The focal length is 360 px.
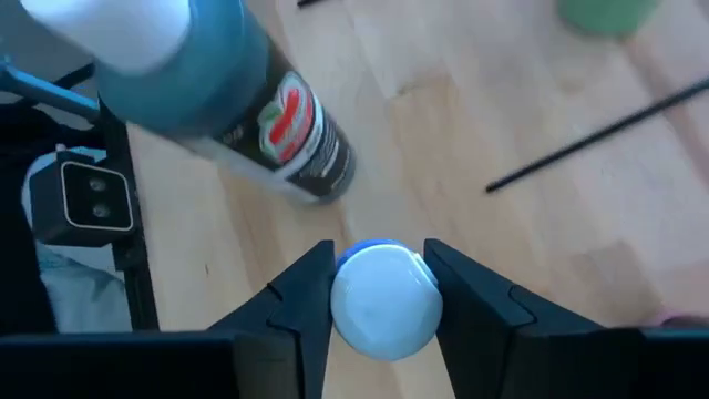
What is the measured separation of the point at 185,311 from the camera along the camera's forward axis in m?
0.229

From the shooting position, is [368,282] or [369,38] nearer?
[368,282]

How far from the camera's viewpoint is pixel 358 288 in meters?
0.086

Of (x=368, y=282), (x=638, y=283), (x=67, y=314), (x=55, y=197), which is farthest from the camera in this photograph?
(x=67, y=314)

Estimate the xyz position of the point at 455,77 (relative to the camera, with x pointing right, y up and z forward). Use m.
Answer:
(0.062, 0.072, 0.216)

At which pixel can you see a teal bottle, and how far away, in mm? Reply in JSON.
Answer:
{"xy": [255, 100], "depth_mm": 108}

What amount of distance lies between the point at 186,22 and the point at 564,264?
0.634 feet

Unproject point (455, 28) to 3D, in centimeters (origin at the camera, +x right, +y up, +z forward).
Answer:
(6.4, 10.4, 22.2)

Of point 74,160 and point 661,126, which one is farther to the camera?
point 74,160

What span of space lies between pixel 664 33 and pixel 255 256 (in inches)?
10.35

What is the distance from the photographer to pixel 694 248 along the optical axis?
17.1cm

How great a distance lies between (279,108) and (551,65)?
0.167 m

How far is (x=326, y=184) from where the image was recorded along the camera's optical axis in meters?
0.189

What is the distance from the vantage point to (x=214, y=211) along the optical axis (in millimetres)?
238

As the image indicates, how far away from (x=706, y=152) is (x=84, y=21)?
254mm

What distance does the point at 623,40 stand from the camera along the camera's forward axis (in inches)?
7.76

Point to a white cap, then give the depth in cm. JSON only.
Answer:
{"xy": [386, 298], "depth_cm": 8.5}

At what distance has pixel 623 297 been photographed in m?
0.174

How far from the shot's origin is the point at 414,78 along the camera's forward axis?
0.223 metres
